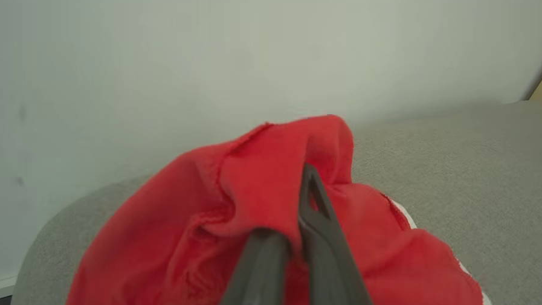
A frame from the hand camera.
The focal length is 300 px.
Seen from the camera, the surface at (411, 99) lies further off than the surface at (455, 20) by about 8.3 centimetres.
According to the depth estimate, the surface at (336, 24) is 38.6 centimetres from the camera.
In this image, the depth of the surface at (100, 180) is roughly 41.0 centimetres.
